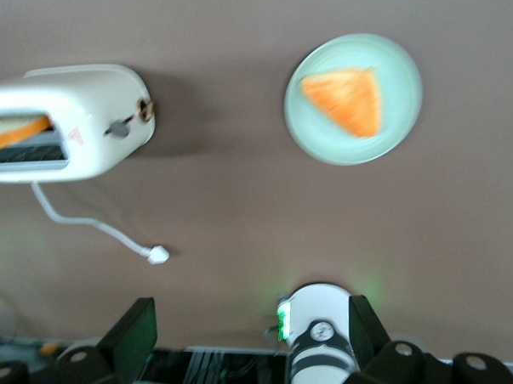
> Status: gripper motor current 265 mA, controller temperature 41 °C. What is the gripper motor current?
265 mA
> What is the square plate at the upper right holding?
The plate is round; it holds a triangular, orange-and-white food piece.
> Calculate the gripper-frame translation, excluding approach, that aligns the gripper with the toaster at (85, 116). [millimeters] Just the number. Count right and up as positive.
(-229, 100)
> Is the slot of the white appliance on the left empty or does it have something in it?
Something is in it
> Determine the axial distance between the fingertips and the toaster at (85, 116). [millimeters] Just the number.
265
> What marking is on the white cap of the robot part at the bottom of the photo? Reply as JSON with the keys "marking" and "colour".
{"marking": "round logo", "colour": "dark grey"}
